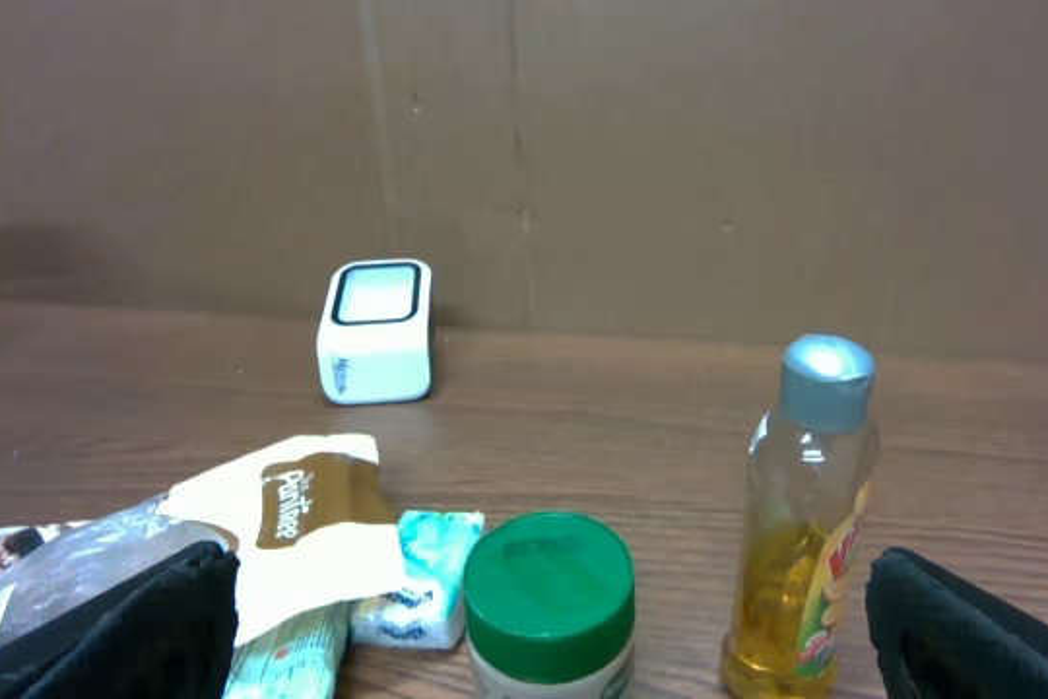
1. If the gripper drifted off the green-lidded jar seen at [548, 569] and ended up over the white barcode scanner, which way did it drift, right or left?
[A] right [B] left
[B]
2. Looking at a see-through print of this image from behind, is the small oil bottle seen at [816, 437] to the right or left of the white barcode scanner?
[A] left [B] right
[A]
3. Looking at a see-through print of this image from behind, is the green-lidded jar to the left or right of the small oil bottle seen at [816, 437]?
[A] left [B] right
[B]
